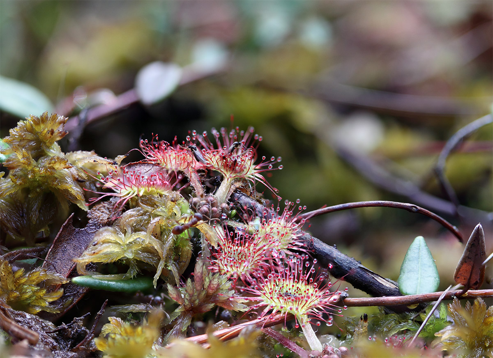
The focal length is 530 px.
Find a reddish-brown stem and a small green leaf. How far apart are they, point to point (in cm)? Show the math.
Reddish-brown stem: at (385, 204), depth ≈ 8.3 cm
Small green leaf: at (114, 283), depth ≈ 7.4 cm
Gap in the image plane ≈ 4.2 cm
Depth gap = 8.3 - 7.4 = 0.9 cm
Distance = sqrt(gap in the image plane^2 + depth gap^2) = sqrt(4.2^2 + 0.9^2) = 4.3 cm
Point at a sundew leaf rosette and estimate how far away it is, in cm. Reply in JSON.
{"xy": [296, 295], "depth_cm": 7.4}
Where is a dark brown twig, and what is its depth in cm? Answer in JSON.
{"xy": [330, 257], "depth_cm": 8.0}
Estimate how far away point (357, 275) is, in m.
0.079
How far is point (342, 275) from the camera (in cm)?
8.0
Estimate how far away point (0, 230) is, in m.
0.081
